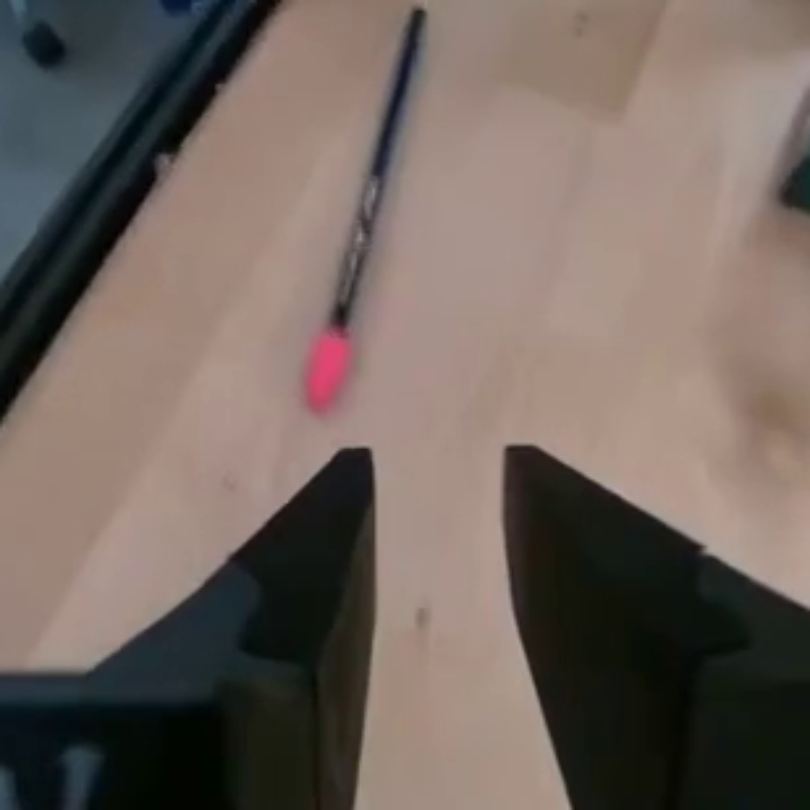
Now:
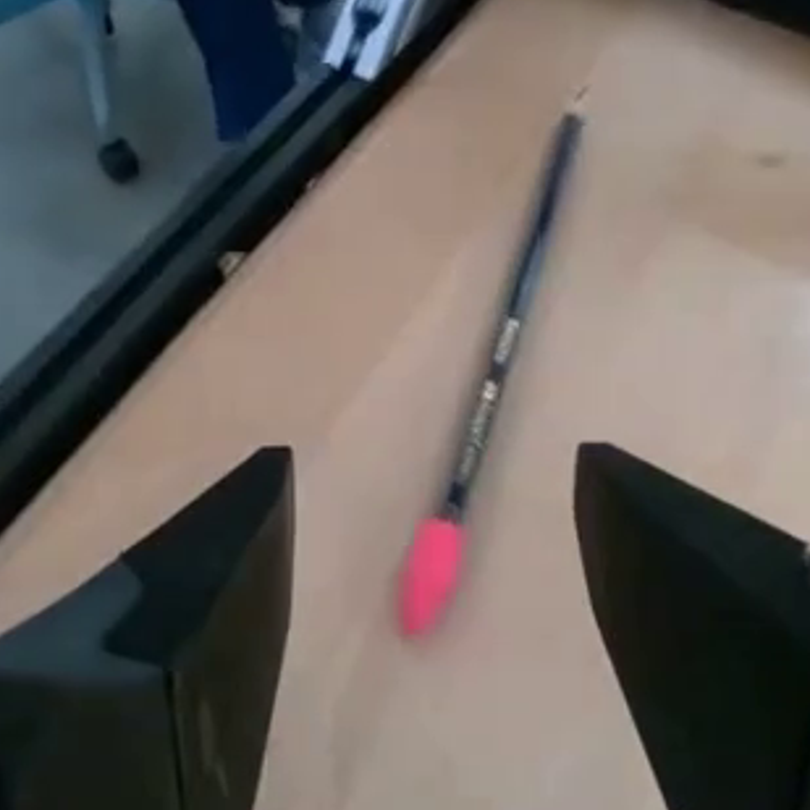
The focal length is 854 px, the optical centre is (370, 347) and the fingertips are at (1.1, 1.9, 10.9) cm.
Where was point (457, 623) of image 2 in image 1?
[351, 401]
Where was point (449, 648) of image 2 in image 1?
[347, 418]
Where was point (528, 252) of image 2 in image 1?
[388, 126]
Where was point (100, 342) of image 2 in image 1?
[71, 241]
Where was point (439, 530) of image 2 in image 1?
[330, 341]
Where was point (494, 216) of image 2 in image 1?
[360, 100]
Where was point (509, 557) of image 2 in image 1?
[386, 352]
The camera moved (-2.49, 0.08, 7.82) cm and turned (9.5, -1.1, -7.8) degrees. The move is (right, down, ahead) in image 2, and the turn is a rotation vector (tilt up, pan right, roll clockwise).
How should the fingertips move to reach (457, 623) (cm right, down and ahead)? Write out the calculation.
In image 1: (351, 401)
Lens distortion: small
Corrected for the turn = (351, 401) rotated by (-9.5, 1.1, 7.8) degrees = (350, 543)
Shift in x = 350 - 457 = -107 px
Pixels from centre = 350 - 370 = -20 px
Depth = (focal length * move right - pixels from centre * move ahead) / shift = (854 * (-2.49) - (-20) * 7.82) / (-107) = (-2126.46 - (-156.4)) / (-107) = -1970.06 / (-107) = 18.4 cm
Right of the camera = (x - centre x) * depth / focal length = (457 - 370) * 18.4 / 854 = 1.9 cm
Down from the camera = (y - centre y) * depth / focal length = (623 - 347) * 18.4 / 854 = 5.9 cm
Offset = (right, down, depth) - fingertips = (1.9, 5.9, 18.4) - (1.1, 1.9, 10.9) = (0.8, 4.0, 7.5) cm
Is that point where the fingertips would close? no
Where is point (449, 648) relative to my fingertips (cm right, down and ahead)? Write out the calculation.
In image 1: (347, 418)
Lens distortion: small
Corrected for the turn = (347, 418) rotated by (-9.5, 1.1, 7.8) degrees = (343, 561)
Shift in x = 343 - 449 = -106 px
Pixels from centre = 343 - 370 = -27 px
Depth = (focal length * move right - pixels from centre * move ahead) / shift = (854 * (-2.49) - (-27) * 7.82) / (-106) = (-2126.46 - (-211.14)) / (-106) = -1915.32 / (-106) = 18.1 cm
Right of the camera = (x - centre x) * depth / focal length = (449 - 370) * 18.1 / 854 = 1.7 cm
Down from the camera = (y - centre y) * depth / focal length = (648 - 347) * 18.1 / 854 = 6.4 cm
Offset = (right, down, depth) - fingertips = (1.7, 6.4, 18.1) - (1.1, 1.9, 10.9) = (0.6, 4.5, 7.2) cm
Is that point where the fingertips would close? no
